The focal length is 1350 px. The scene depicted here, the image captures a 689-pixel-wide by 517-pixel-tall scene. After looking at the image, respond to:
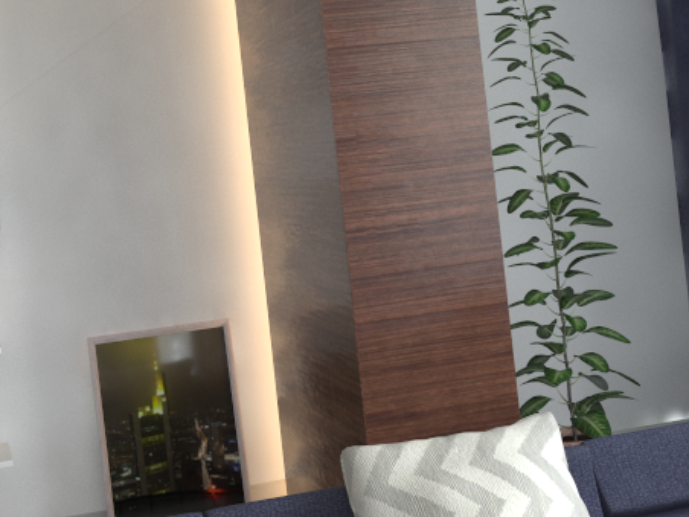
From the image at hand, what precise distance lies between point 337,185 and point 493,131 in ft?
4.50

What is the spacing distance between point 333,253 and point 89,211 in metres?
1.18

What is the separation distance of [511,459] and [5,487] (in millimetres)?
2478

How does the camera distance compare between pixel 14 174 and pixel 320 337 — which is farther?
pixel 14 174

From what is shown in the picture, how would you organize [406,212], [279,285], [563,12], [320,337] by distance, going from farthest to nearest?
[563,12]
[279,285]
[320,337]
[406,212]

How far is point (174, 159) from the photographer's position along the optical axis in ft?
15.5

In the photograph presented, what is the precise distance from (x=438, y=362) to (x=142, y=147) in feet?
4.83

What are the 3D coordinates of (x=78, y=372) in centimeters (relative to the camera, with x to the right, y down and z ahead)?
(-92, 39, 466)

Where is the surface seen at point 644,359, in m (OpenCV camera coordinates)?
(1.12, 0.37, 5.15)

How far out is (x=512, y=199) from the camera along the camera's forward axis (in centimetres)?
436

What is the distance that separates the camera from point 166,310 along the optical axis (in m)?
4.74

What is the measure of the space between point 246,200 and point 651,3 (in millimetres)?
1715

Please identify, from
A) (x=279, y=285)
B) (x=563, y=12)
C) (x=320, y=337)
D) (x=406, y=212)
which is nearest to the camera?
(x=406, y=212)

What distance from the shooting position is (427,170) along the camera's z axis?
148 inches

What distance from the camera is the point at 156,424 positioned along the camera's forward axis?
15.5ft

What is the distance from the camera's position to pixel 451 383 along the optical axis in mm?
3809

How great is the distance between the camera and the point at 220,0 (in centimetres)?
472

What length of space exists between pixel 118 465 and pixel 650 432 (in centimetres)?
225

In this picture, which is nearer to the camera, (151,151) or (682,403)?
(151,151)

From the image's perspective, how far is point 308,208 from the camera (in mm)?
4019

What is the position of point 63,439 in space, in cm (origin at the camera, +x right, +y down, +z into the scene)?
(-97, 62, 466)

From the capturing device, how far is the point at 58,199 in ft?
15.1
